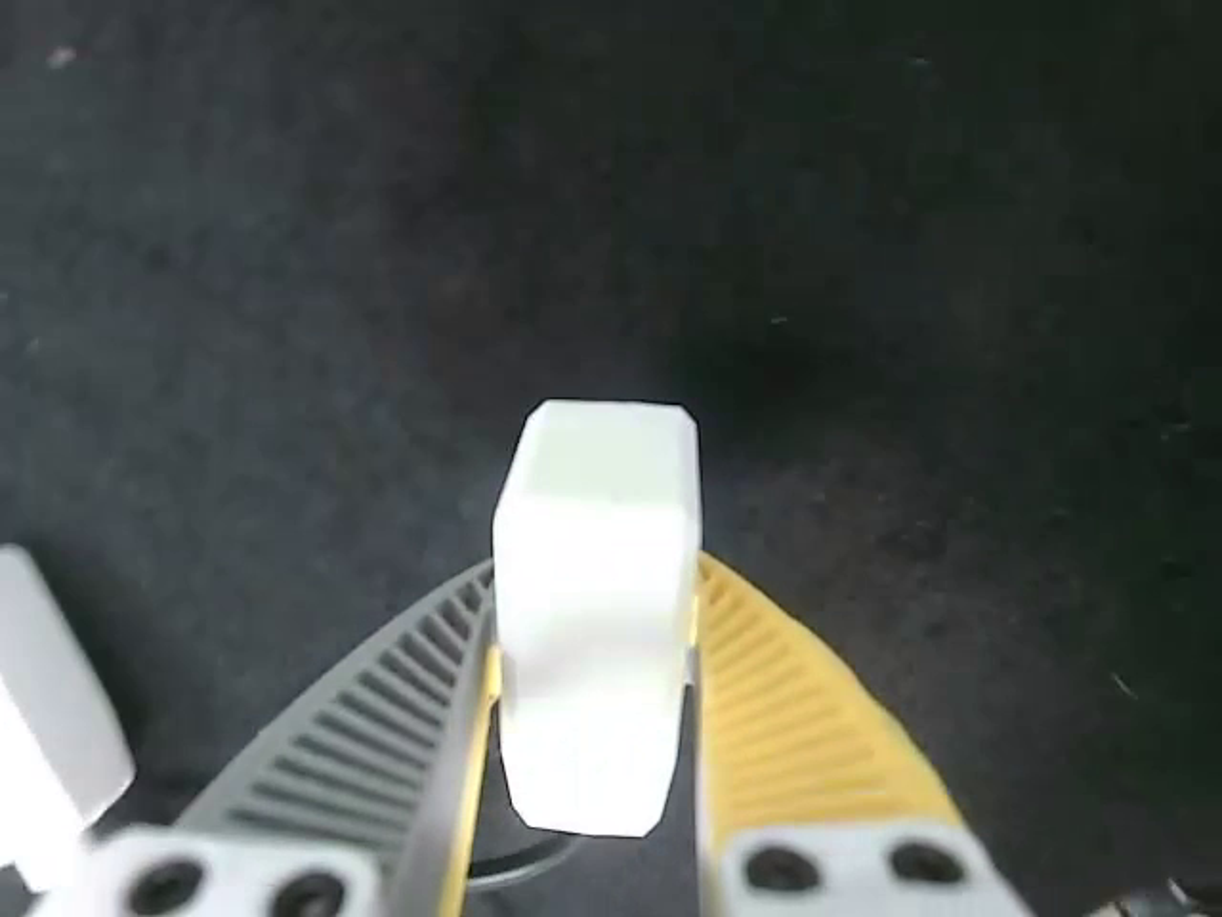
the white block at (596, 526) actual length (centimeters) = 6.0
the white block at (596, 526) est. width (centimeters) = 2.3
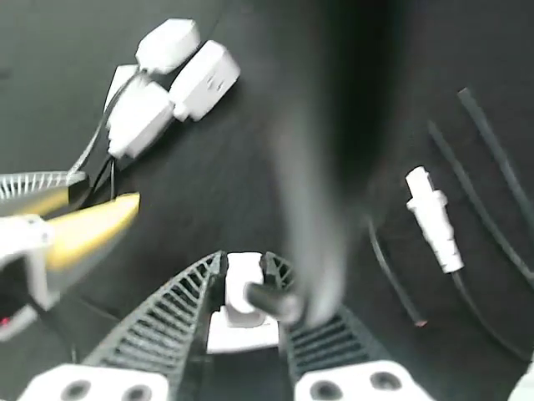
the white plug at (212, 71) actual length (centimeters) = 5.7
the white plug at (212, 71) est. width (centimeters) = 3.3
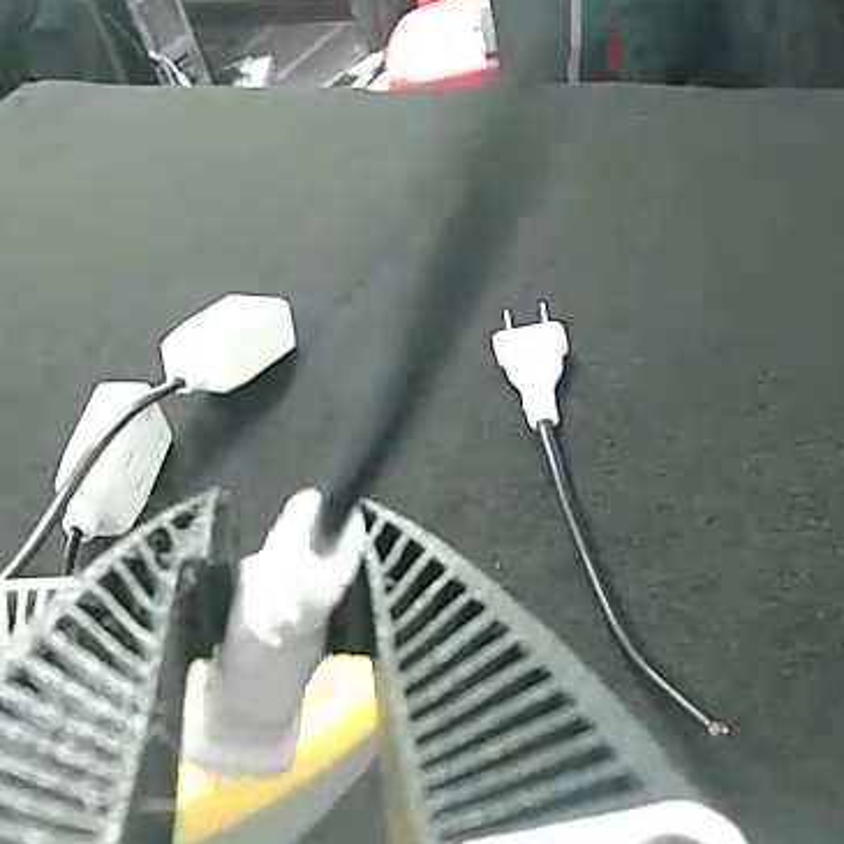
the small white plug at (218, 350) actual length (centimeters) = 5.1
